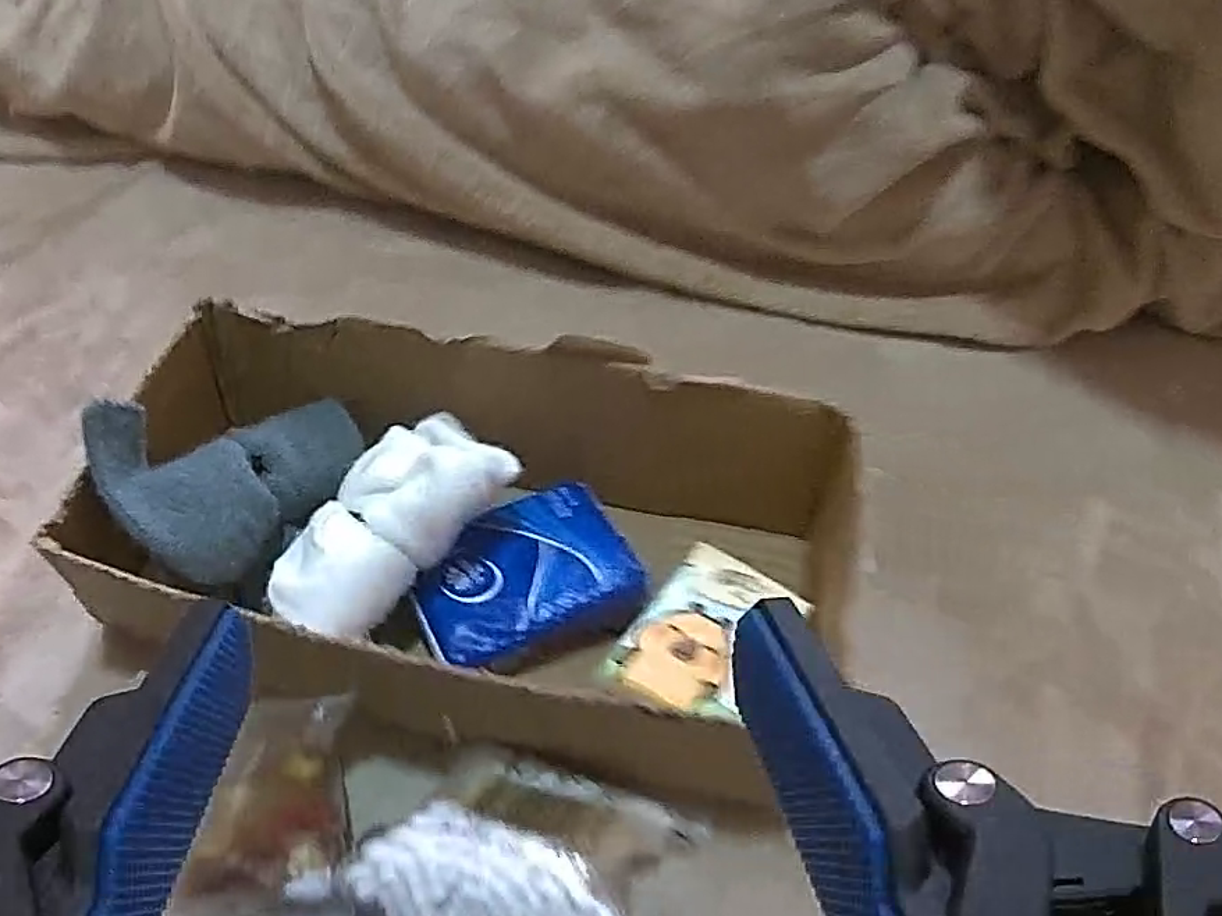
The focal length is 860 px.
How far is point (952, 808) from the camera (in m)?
0.068
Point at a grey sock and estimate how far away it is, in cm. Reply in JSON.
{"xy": [228, 503], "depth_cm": 27.9}
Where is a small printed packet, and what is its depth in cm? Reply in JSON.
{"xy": [688, 642], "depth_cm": 25.4}
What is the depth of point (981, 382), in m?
0.386
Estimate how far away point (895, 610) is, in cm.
29.8
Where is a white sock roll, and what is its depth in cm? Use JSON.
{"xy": [382, 558], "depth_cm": 26.5}
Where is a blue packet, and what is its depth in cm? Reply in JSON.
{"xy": [535, 593], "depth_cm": 27.7}
